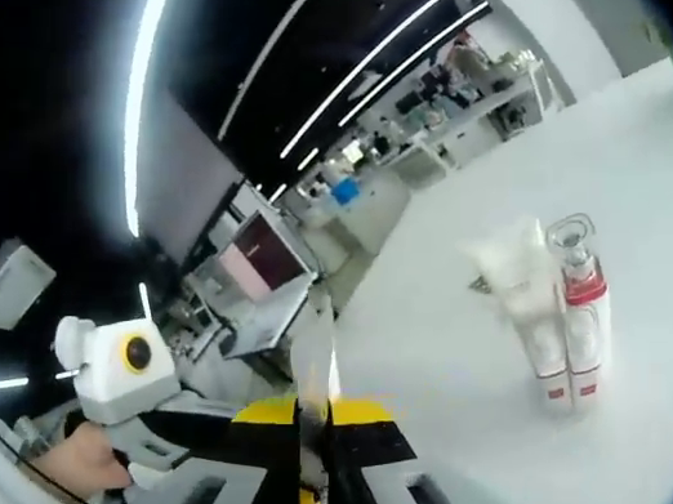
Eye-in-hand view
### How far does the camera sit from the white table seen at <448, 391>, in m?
0.301 metres.

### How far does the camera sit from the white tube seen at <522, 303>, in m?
0.172 metres.

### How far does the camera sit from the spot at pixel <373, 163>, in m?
4.334 metres.

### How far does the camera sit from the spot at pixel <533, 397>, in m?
0.200 metres.

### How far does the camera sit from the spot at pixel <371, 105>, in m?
4.052 metres.

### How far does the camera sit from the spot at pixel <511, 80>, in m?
2.017 metres.

